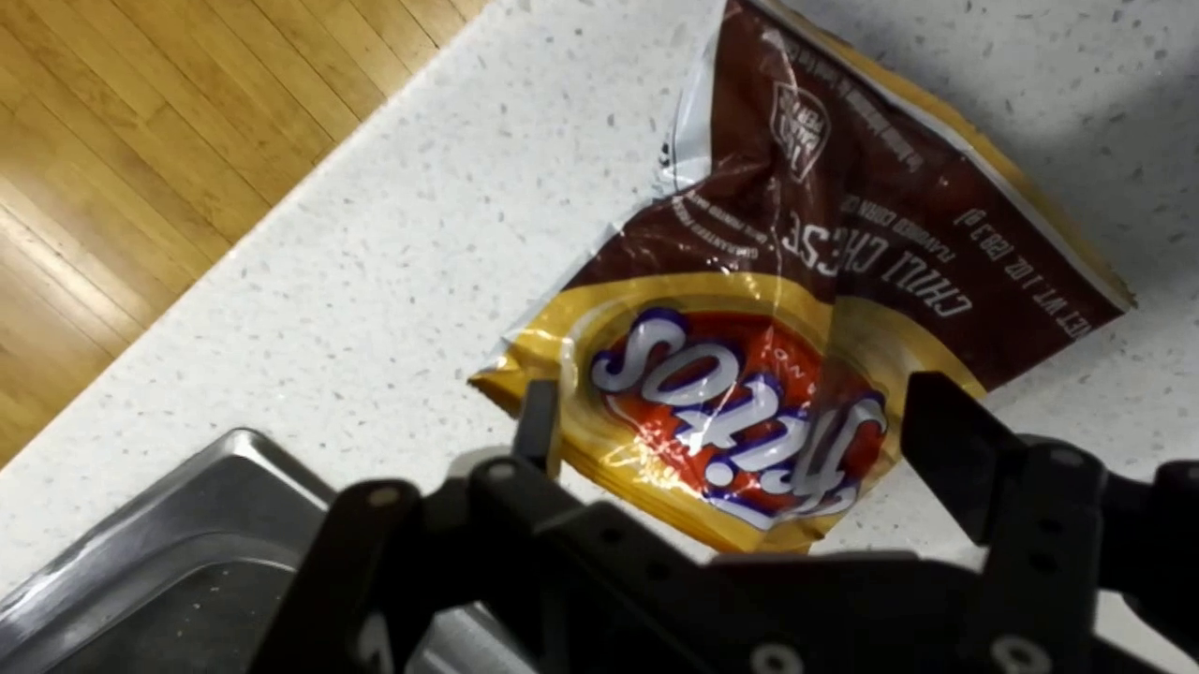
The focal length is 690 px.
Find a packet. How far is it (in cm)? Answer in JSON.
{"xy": [855, 256], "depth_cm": 15.4}
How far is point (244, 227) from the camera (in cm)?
120.6
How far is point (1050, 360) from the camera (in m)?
0.200
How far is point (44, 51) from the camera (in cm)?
109.1
